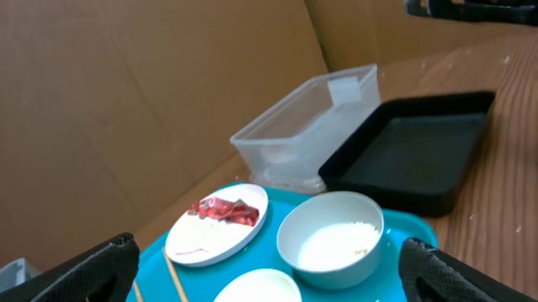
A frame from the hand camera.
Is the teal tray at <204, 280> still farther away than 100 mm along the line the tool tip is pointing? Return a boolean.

True

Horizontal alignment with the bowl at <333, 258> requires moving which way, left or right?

right

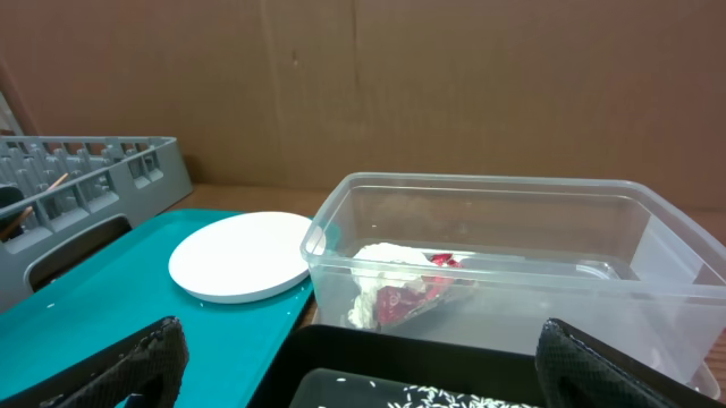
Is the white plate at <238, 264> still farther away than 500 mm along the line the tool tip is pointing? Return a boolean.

False

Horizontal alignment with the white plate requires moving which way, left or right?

left

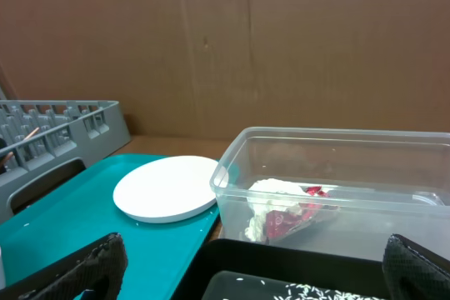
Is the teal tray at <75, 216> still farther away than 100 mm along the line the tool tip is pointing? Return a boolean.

True

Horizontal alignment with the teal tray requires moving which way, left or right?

left

